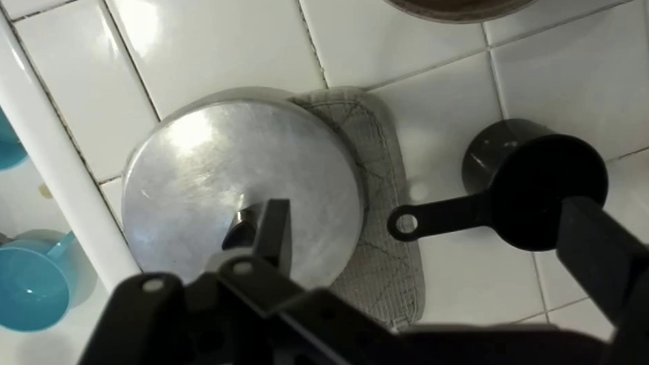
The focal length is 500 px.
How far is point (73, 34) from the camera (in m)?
0.305
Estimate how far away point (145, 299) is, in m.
0.103
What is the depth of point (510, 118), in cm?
35.0
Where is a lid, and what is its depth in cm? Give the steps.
Position in the image: (238, 152)
Opposite edges: (123, 186), (362, 196)
Size in the image = √((362 − 123)² + (196 − 186)²) = 239 px
Real size ≈ 14.7 cm
Depth = focal length × real size / size in the image = 500 × 14.7 / 239 = 30.8 cm
